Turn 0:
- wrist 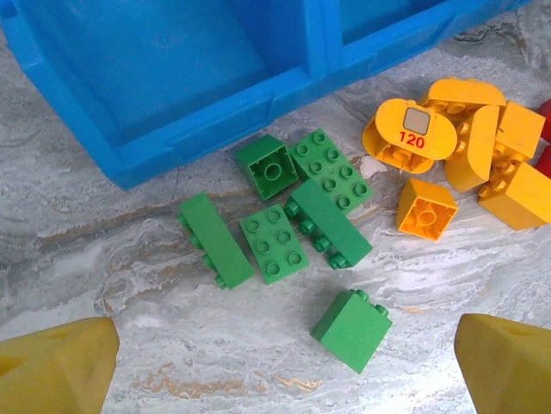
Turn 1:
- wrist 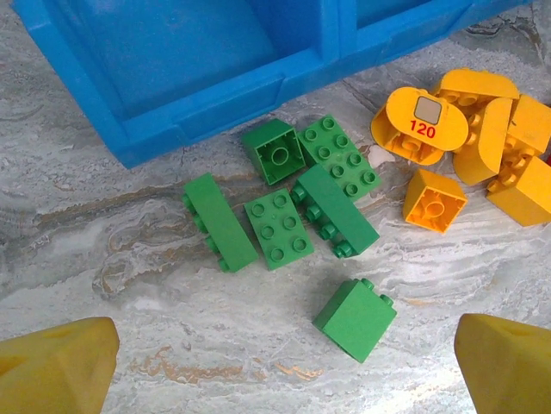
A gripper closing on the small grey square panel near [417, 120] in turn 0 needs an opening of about 2 cm.
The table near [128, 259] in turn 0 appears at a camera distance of 24 cm.
